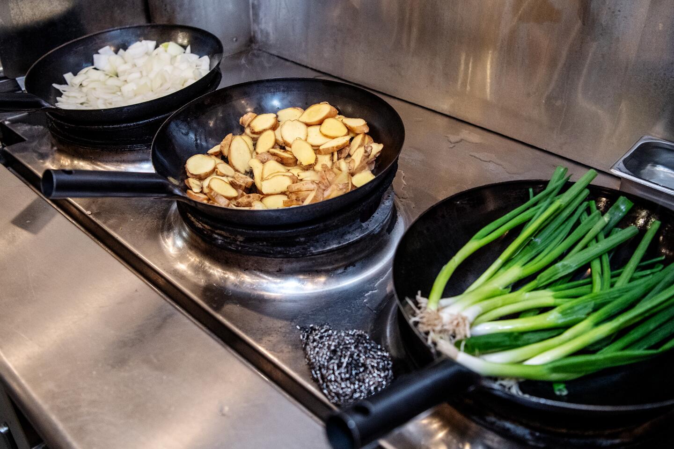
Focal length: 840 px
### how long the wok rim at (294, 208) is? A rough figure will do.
around 293 mm

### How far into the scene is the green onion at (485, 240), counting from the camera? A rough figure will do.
around 906 mm

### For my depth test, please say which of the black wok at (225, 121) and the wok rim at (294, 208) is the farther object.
the black wok

